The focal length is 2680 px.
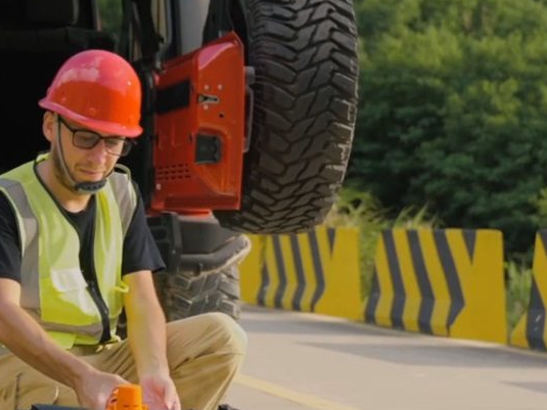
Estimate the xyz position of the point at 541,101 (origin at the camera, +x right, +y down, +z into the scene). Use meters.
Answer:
(5.61, -2.16, 56.24)

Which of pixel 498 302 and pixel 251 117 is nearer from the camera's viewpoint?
pixel 251 117

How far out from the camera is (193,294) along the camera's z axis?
11.1 metres

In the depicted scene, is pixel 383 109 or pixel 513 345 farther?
pixel 383 109

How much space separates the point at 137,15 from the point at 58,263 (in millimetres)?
4951

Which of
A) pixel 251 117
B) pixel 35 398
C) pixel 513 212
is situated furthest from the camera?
pixel 513 212

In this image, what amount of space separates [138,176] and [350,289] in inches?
471

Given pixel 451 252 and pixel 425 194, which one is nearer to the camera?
pixel 451 252

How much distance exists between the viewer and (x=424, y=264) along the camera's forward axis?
2108 centimetres

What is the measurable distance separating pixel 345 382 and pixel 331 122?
450cm

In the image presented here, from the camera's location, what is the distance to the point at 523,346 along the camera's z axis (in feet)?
61.8

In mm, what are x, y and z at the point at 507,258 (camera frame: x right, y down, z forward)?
(4600, 1045, 52709)

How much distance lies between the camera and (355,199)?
1895 inches

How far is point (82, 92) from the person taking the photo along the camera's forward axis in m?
7.02

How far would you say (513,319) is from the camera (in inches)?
886

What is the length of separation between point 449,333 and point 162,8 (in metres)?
9.07

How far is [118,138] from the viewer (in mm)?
7012

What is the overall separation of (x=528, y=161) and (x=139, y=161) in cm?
4497

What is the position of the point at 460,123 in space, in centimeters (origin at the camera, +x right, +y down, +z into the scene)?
(392, -172, 5626)

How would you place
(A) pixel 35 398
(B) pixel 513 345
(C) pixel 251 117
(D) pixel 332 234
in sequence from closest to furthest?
(A) pixel 35 398
(C) pixel 251 117
(B) pixel 513 345
(D) pixel 332 234

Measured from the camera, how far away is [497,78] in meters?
59.7

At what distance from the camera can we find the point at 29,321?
6767mm

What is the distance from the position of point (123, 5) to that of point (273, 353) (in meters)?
5.59
